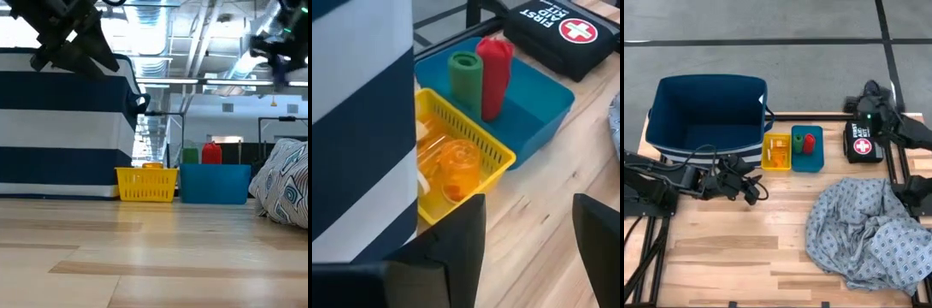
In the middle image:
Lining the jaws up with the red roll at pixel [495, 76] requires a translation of 2.7cm left and 3.2cm up.
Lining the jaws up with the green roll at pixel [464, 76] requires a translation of 6.0cm left and 3.4cm up.
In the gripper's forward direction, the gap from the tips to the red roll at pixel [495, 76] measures 26.0cm.
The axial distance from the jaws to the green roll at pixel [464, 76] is 22.5cm.
